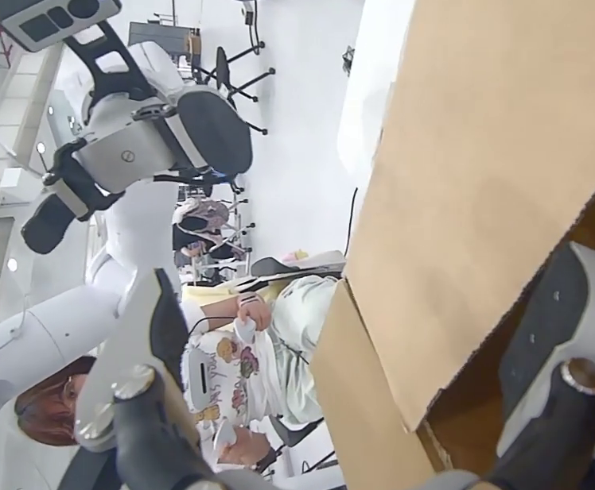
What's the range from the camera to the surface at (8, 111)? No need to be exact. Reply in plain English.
5.6 m from the camera.

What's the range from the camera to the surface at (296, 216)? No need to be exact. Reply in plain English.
2.9 m from the camera.

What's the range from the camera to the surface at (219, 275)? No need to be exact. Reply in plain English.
4.1 m from the camera.

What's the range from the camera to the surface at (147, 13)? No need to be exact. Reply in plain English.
4.8 m from the camera.

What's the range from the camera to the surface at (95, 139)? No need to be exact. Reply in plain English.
0.3 m from the camera.

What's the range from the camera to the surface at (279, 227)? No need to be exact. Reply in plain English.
3.3 m from the camera.

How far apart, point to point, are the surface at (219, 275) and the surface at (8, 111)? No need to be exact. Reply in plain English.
Straight line: 4.1 m.

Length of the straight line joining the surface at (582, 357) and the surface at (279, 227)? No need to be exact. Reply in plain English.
Around 3.3 m, point to point.

